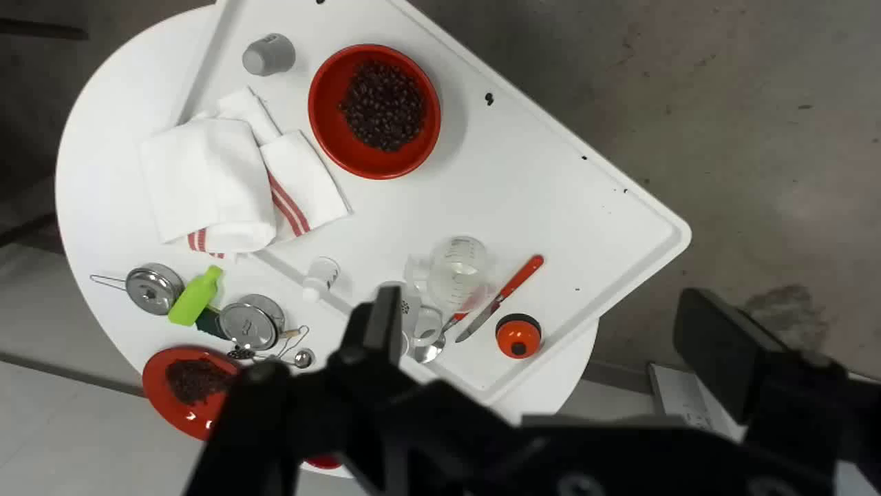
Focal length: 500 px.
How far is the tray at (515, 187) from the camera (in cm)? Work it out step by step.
Actual span ≈ 65.4 cm
Edges: (207, 32), (587, 331)
Span in the image = sqrt((587 - 207)^2 + (331 - 32)^2) = 484 px
Distance from the camera = focal length * actual span / span in the image = 500 * 65.4 / 484 = 67.6 cm
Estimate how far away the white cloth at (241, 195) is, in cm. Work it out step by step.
Actual span ≈ 19.8 cm
Edges: (203, 112), (264, 246)
Span in the image = sqrt((264 - 203)^2 + (246 - 112)^2) = 147 px
Distance from the camera = focal length * actual span / span in the image = 500 * 19.8 / 147 = 67.3 cm
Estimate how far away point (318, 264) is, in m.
0.790
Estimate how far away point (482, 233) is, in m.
0.721
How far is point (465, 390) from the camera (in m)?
0.866
